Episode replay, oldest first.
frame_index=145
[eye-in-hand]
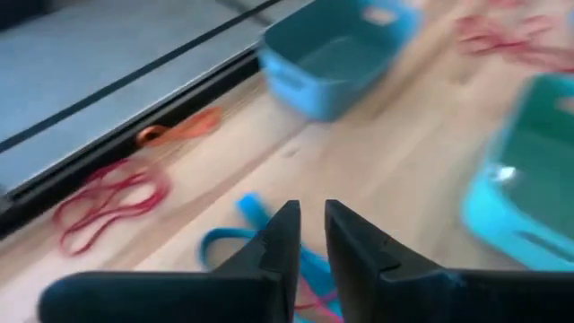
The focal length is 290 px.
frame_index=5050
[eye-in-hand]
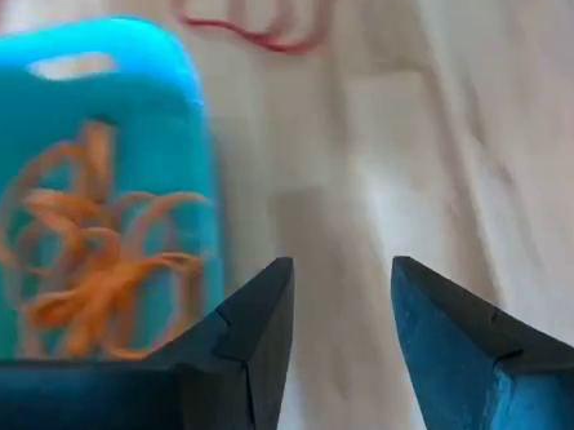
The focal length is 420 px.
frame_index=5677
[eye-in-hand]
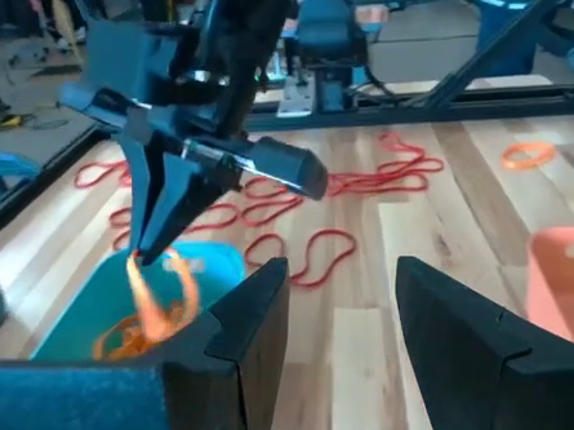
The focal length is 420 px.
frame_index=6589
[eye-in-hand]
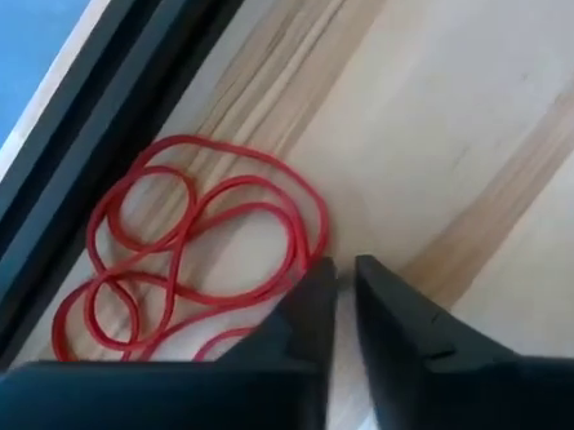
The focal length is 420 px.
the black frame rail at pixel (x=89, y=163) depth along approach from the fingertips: 9 mm
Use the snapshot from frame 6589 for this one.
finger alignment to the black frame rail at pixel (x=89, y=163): left: 68 mm, up: 28 mm
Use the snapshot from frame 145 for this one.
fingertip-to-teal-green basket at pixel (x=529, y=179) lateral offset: right: 196 mm
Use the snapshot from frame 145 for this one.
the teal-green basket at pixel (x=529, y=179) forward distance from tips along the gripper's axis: 132 mm
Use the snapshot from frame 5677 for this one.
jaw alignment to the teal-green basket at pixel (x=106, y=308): left: 151 mm, down: 109 mm
